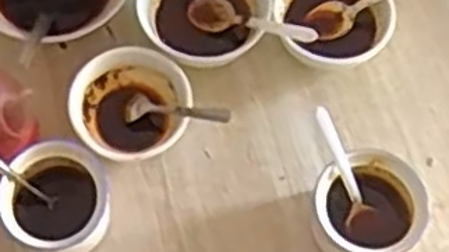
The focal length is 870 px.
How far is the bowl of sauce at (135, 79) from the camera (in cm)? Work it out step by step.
Opposite edges: (66, 101), (195, 101)
Actual size ≈ 10.7 cm
Apparent size = 195 - 66 = 129 px
Distance = focal length · actual size / apparent size = 870 · 10.7 / 129 = 72.2 cm
